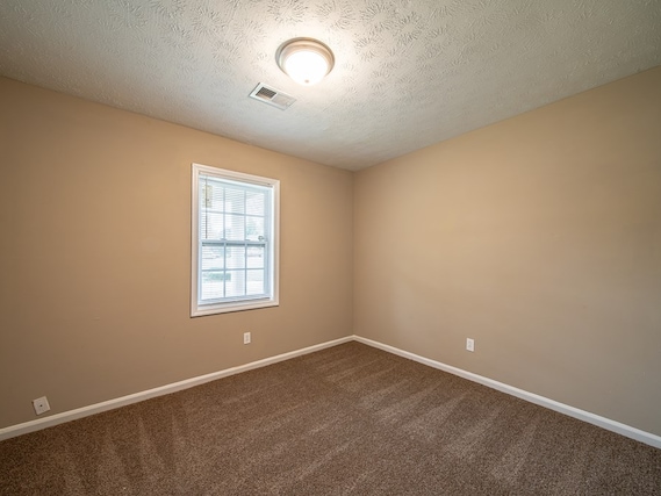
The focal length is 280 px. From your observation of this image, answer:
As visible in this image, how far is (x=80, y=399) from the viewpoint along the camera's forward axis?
7.20 feet

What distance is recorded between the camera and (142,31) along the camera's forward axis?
5.13 ft

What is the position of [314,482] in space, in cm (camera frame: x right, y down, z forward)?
(-9, 132, 158)

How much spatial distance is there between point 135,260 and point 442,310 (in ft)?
9.96

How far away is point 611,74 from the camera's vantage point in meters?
1.92

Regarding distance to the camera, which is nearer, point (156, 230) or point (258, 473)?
point (258, 473)

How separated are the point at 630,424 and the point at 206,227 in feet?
12.3

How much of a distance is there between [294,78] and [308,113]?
649 millimetres

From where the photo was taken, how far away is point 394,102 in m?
2.28

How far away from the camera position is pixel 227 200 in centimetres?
303

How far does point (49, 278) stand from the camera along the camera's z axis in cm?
209

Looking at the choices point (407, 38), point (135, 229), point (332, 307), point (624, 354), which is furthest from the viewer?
point (332, 307)

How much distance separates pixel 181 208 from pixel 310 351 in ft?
7.39

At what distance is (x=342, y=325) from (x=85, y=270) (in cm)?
291

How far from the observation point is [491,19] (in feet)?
4.82

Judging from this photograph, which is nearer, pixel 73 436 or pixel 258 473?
pixel 258 473

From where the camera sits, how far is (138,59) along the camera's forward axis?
178 centimetres

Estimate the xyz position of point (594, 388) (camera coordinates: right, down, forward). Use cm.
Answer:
(196, 104, 207)

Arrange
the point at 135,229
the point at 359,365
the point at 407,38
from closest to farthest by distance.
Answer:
the point at 407,38, the point at 135,229, the point at 359,365

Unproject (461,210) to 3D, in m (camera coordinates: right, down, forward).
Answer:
(1.37, -0.39, 2.91)

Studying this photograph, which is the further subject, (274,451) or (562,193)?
(562,193)

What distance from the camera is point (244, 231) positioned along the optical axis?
10.4 ft

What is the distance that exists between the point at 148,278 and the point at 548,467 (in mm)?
3221
